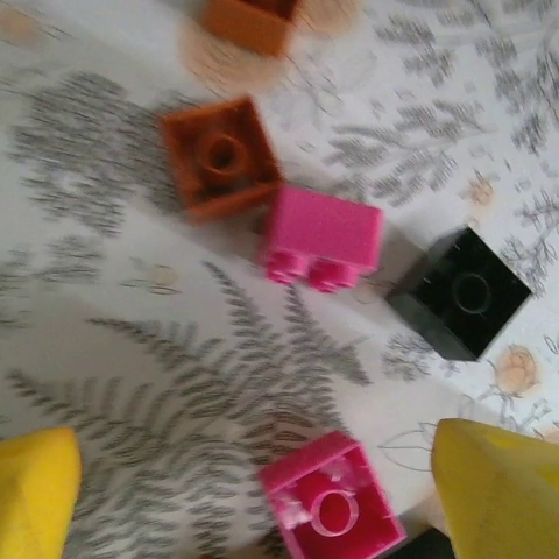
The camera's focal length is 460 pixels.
**Question:** To approach the pink brick at x=331, y=501 from the side facing the orange brick at x=220, y=157, do I come in from the right or left, in the camera view?
**Answer:** left

**Question:** If arms enter from the left and right edges of the photo and the nearer arm always does the grasp, should the left arm take the black brick at x=459, y=291?
**Answer:** no

**Question:** To move the view from the orange brick at x=220, y=157 over to the pink brick at x=331, y=501, should the camera pan left or right?
**Answer:** right

**Question:** Should the operator aim the camera further right or left to push the black brick at x=459, y=291 out of the frame sooner?
**Answer:** left

